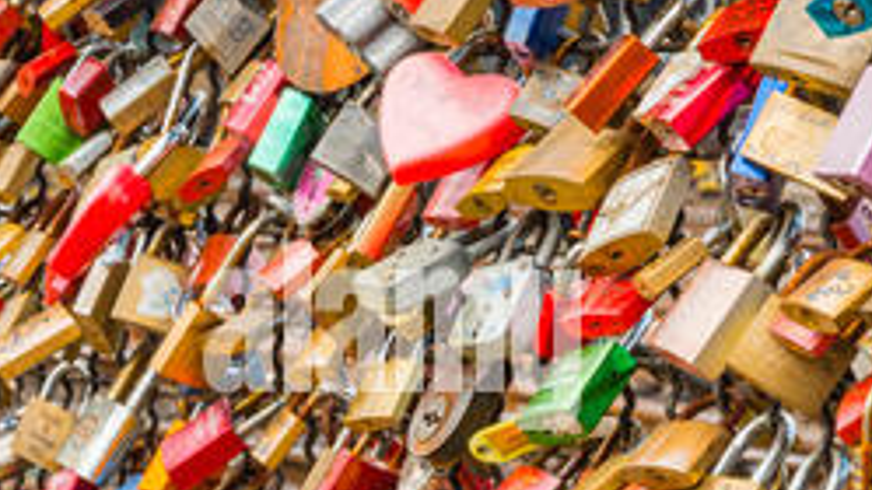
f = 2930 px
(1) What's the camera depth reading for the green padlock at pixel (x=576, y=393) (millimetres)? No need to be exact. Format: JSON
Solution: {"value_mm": 1054}
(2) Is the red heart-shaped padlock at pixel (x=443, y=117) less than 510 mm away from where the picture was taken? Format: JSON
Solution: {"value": false}
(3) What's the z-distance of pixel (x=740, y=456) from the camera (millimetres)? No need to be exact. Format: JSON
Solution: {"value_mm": 1047}
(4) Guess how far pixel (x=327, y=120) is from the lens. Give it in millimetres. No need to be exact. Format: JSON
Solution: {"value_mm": 1226}
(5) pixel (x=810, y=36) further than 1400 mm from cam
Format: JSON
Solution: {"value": false}
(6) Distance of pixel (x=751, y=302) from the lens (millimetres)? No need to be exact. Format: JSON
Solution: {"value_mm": 1020}
